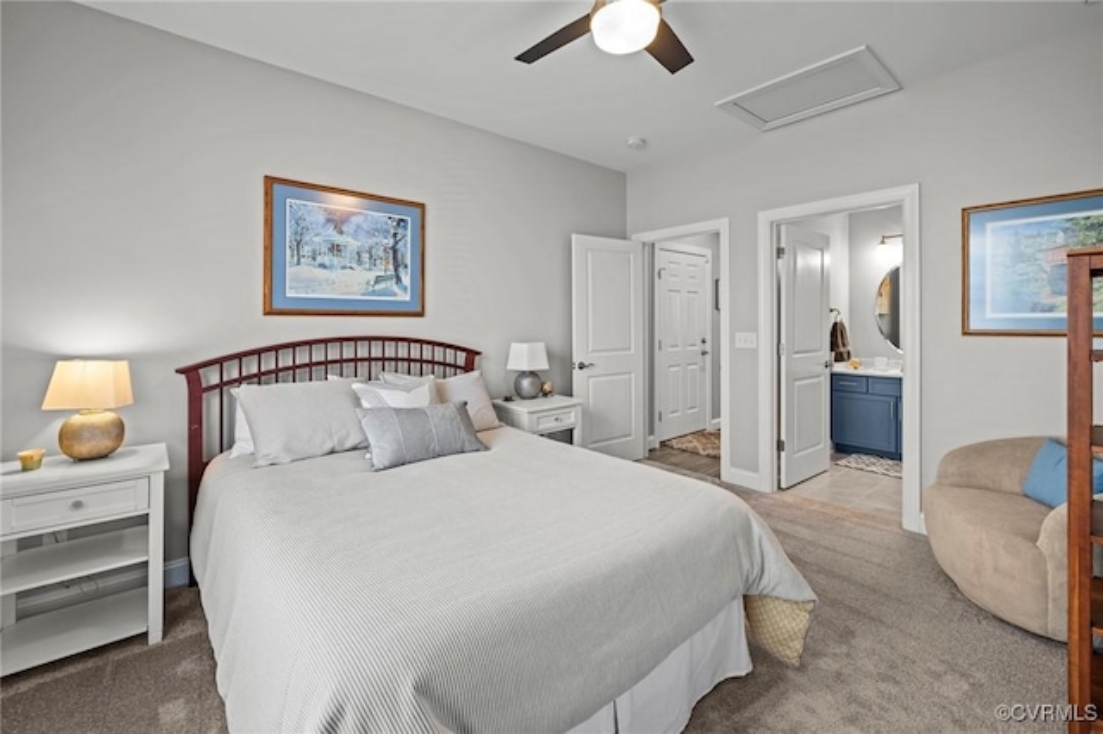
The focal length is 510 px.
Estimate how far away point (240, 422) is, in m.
2.54
